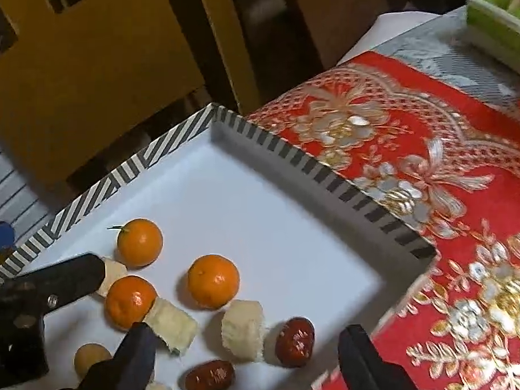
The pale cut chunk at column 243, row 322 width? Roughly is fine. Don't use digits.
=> two centimetres
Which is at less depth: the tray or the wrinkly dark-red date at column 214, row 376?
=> the wrinkly dark-red date
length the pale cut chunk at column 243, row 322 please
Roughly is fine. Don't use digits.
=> three centimetres
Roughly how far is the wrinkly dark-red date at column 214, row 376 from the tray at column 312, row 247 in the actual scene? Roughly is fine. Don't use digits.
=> ten centimetres
